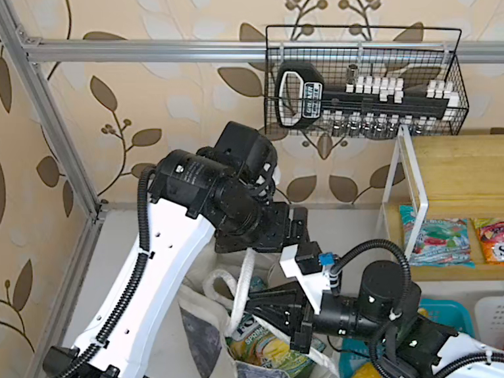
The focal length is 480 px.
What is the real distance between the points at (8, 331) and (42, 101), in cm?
47.3
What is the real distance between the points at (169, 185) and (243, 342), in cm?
40.8
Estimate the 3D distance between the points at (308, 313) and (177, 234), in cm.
21.1
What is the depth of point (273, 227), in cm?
65.9
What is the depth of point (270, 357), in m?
0.820
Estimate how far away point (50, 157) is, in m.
1.084
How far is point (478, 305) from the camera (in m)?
0.928
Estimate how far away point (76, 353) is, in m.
0.470
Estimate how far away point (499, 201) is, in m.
0.774
